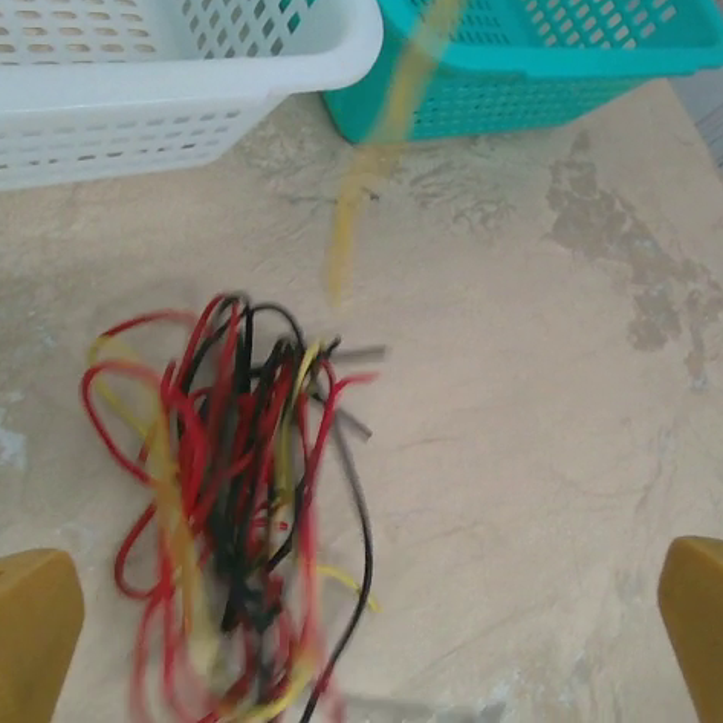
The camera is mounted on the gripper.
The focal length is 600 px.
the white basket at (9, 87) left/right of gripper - Left.
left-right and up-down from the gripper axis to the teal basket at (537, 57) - Right: 8 cm, up: 7 cm.
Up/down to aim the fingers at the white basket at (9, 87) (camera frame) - Up.
